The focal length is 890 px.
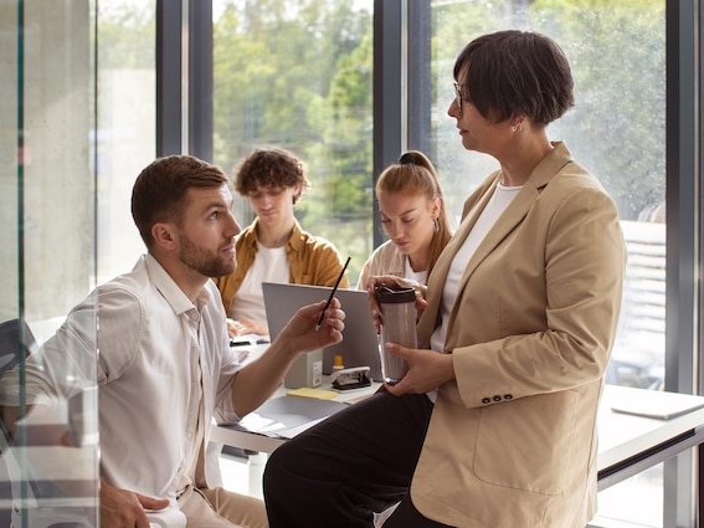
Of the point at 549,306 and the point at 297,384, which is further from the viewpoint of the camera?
the point at 297,384

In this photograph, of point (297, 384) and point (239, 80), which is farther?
point (239, 80)

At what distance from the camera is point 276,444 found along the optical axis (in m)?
2.10

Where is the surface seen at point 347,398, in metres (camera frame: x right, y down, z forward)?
(-0.01, 0.37, 2.45)

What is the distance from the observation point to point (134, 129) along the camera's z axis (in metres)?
4.91

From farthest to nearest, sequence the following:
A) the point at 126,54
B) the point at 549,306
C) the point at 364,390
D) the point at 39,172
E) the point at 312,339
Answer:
1. the point at 126,54
2. the point at 364,390
3. the point at 312,339
4. the point at 549,306
5. the point at 39,172

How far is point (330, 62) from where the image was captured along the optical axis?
15.2 ft

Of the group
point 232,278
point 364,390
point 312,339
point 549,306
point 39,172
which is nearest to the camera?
point 39,172

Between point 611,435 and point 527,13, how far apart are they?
89.0 inches

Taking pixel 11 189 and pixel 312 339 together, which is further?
pixel 312 339

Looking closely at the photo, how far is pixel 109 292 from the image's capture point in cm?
183

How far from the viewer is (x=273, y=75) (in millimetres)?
4856

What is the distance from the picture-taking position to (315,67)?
4694 millimetres

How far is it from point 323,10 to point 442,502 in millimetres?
3406

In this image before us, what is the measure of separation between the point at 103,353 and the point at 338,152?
298 centimetres

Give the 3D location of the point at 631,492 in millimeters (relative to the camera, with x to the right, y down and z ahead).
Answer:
(1163, 952, 3720)

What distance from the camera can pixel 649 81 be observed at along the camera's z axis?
11.9ft

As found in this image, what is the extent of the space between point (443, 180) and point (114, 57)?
76.0 inches

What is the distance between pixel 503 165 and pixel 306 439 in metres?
0.75

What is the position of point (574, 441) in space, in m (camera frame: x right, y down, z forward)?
(0.44, 0.35, 1.75)

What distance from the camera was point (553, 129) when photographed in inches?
154

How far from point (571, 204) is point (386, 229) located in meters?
1.73

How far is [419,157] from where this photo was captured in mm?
3475
